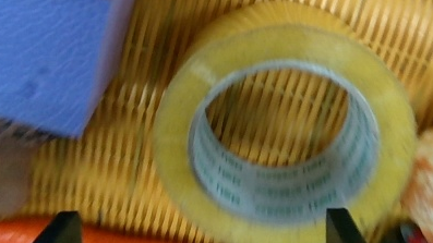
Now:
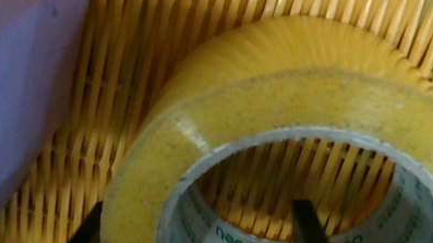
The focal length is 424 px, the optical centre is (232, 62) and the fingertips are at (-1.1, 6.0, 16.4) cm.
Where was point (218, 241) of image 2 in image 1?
[224, 161]
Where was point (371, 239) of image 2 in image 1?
[331, 158]
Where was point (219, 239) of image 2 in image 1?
[224, 160]
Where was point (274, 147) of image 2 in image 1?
[264, 92]
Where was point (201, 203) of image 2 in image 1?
[211, 135]
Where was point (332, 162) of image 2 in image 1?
[303, 107]
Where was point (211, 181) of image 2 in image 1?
[218, 118]
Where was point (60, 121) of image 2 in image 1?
[115, 73]
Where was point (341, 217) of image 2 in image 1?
[311, 146]
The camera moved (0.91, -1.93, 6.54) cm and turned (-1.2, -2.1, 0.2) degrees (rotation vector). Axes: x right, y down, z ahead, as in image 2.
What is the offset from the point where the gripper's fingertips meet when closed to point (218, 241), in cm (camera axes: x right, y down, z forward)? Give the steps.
Same point in image 1: (224, 161)
Lens distortion: small
Without the rotation = (224, 161) rotated by (1.2, 2.1, -0.2) degrees = (240, 152)
Shift in y = 152 - 241 = -89 px
Pixels from centre = 152 - 62 = 90 px
Depth = (focal length * move down - pixels from centre * move ahead) / shift = (424 * (-1.93) - 90 * 6.54) / (-89) = (-818.32 - 588.6) / (-89) = -1406.92 / (-89) = 15.8 cm
Right of the camera = (x - centre x) * depth / focal length = (218 - 232) * 15.8 / 424 = -0.5 cm
Down from the camera = (y - centre y) * depth / focal length = (241 - 62) * 15.8 / 424 = 6.7 cm
Offset = (right, down, depth) - fingertips = (-0.5, 6.7, 15.8) - (-1.1, 6.0, 16.4) = (0.6, 0.7, -0.6) cm
Would closing now pinch that exact spot? yes
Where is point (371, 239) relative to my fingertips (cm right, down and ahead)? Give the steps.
Same point in image 1: (331, 158)
Lens distortion: small
Without the rotation = (331, 158) rotated by (1.2, 2.1, -0.2) degrees = (347, 149)
Shift in y = 149 - 239 = -90 px
Pixels from centre = 149 - 62 = 87 px
Depth = (focal length * move down - pixels from centre * move ahead) / shift = (424 * (-1.93) - 87 * 6.54) / (-90) = (-818.32 - 568.98) / (-90) = -1387.3 / (-90) = 15.4 cm
Right of the camera = (x - centre x) * depth / focal length = (371 - 232) * 15.4 / 424 = 5.0 cm
Down from the camera = (y - centre y) * depth / focal length = (239 - 62) * 15.4 / 424 = 6.4 cm
Offset = (right, down, depth) - fingertips = (5.0, 6.4, 15.4) - (-1.1, 6.0, 16.4) = (6.1, 0.4, -1.0) cm
Would closing now pinch that exact spot? no
